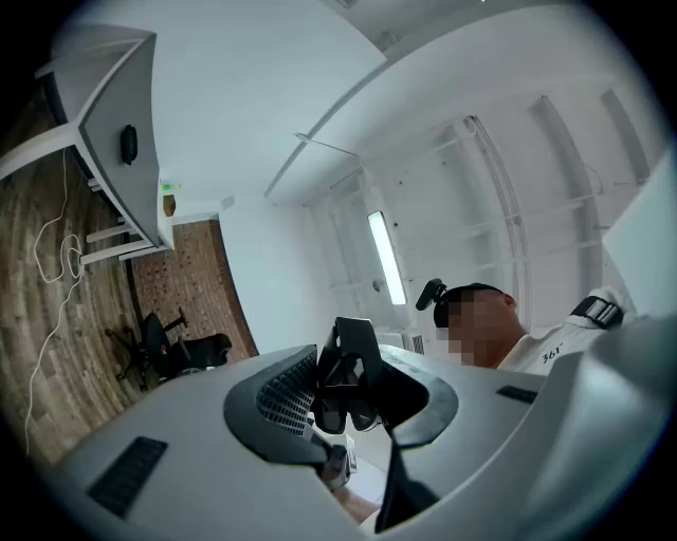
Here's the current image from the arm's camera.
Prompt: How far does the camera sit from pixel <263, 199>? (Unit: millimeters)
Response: The depth is 2385 millimeters.

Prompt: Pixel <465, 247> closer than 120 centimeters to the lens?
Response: No

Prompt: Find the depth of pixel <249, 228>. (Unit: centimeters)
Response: Around 227.2 centimeters.

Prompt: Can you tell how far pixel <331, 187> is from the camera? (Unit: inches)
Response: About 99.0 inches.

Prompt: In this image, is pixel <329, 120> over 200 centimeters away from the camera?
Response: No

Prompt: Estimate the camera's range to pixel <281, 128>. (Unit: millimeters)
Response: Its depth is about 1123 millimeters.

